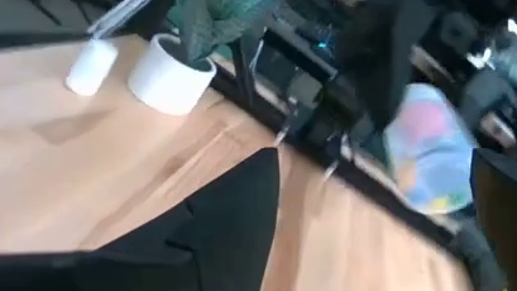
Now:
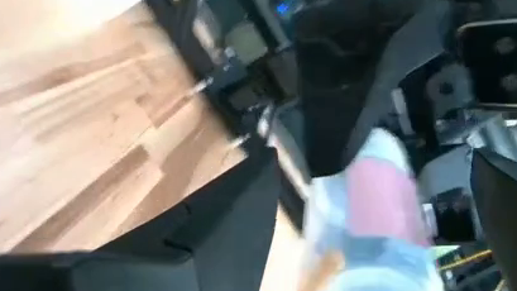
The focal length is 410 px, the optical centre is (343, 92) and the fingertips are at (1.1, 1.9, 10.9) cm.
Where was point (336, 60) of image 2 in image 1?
[369, 56]
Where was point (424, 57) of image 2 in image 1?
[427, 21]
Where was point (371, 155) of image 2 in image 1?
[410, 100]
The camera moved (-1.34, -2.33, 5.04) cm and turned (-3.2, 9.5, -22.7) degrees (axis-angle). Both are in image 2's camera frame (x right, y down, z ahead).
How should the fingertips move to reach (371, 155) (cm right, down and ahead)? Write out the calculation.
In image 1: (410, 100)
Lens distortion: small
Corrected for the turn = (410, 100) rotated by (3.2, -9.5, 22.7) degrees = (339, 89)
Shift in y = 89 - 155 = -66 px
Pixels from centre = 89 - 92 = -3 px
Depth = (focal length × move down - pixels from centre × move ahead) / shift = (410 × (-2.33) - (-3) × 5.04) / (-66) = (-955.3 - (-15.12)) / (-66) = -940.18 / (-66) = 14.2 cm
Right of the camera = (x - centre x) × depth / focal length = (371 - 343) × 14.2 / 410 = 1.0 cm
Down from the camera = (y - centre y) × depth / focal length = (155 - 92) × 14.2 / 410 = 2.2 cm
Offset = (right, down, depth) - fingertips = (1.0, 2.2, 14.2) - (1.1, 1.9, 10.9) = (-0.1, 0.3, 3.3) cm
Between the fingers? no
